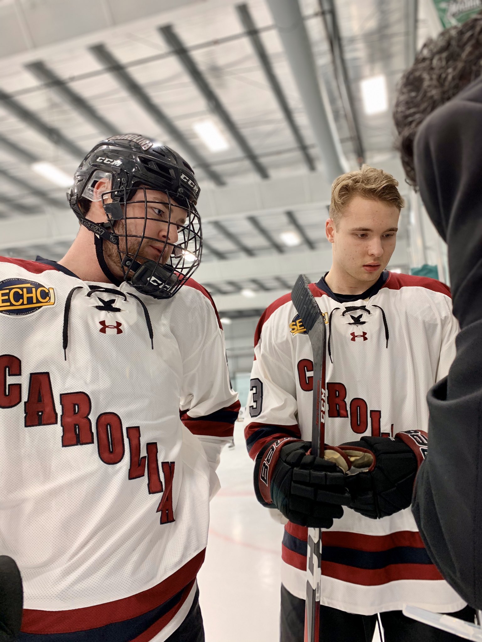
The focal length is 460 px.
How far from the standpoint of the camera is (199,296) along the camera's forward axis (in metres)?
1.35

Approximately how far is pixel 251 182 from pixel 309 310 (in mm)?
6256

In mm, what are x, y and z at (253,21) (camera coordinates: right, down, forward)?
(116, -2728, 4156)

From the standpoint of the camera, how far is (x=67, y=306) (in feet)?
3.33

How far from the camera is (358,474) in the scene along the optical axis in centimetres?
108

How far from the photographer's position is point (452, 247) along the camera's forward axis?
42cm

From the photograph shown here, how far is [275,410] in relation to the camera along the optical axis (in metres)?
1.32

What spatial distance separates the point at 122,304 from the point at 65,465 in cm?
39

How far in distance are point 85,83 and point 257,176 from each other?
3267 mm

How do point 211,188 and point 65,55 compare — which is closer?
point 65,55

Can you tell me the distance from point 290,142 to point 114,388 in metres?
6.16

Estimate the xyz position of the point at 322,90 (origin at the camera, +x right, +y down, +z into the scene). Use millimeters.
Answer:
(780, -2199, 4363)

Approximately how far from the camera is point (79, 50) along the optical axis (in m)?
4.42

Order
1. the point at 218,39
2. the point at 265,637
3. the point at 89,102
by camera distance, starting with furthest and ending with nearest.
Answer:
the point at 89,102 → the point at 218,39 → the point at 265,637

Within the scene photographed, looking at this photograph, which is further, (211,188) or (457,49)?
(211,188)

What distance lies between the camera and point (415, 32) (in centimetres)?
431

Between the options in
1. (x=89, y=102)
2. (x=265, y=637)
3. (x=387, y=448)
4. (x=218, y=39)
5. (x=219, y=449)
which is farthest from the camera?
(x=89, y=102)

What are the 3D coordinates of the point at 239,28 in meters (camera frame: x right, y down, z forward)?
(-0.01, -2.72, 4.23)

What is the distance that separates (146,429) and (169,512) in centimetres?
20

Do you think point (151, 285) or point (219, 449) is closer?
point (151, 285)

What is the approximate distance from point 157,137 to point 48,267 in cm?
546

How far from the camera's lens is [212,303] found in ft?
4.60

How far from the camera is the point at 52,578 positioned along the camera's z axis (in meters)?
0.88
